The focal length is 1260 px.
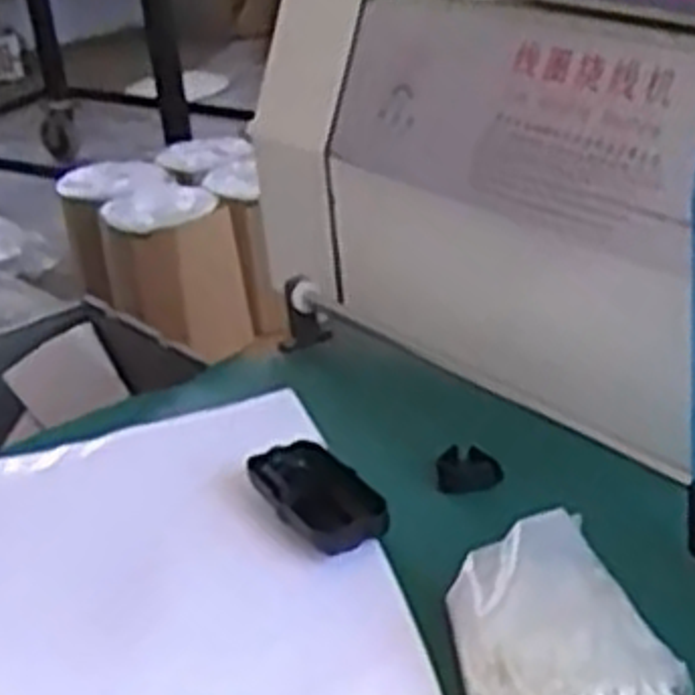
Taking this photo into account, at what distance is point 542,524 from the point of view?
2.255 ft

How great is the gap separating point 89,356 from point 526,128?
1.919 m

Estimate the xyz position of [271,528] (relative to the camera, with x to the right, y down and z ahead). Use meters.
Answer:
(-0.047, 0.112, 0.781)

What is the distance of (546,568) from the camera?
2.161 ft

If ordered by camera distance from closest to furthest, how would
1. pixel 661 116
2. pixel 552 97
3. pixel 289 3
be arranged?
pixel 661 116, pixel 552 97, pixel 289 3

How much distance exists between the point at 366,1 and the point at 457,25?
112 mm

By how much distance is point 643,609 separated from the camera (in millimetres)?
657

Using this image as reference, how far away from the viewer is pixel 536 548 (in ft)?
2.208

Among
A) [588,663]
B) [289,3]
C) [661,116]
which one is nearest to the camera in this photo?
[588,663]

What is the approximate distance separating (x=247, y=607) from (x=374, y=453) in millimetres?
189

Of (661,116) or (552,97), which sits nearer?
(661,116)

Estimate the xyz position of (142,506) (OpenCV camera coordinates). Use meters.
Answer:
(-0.132, 0.103, 0.825)

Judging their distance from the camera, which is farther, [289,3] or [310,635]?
[289,3]

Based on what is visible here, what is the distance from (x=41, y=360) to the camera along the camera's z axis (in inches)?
107.07

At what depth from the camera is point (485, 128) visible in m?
0.929

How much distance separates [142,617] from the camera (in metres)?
0.725

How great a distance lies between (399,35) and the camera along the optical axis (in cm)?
100.4

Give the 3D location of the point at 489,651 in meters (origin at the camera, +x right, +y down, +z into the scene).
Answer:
(0.070, 0.151, 0.616)

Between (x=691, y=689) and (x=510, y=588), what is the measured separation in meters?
0.106

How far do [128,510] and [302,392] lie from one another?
21.7 centimetres

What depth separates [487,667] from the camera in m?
0.610

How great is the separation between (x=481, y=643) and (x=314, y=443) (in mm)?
264
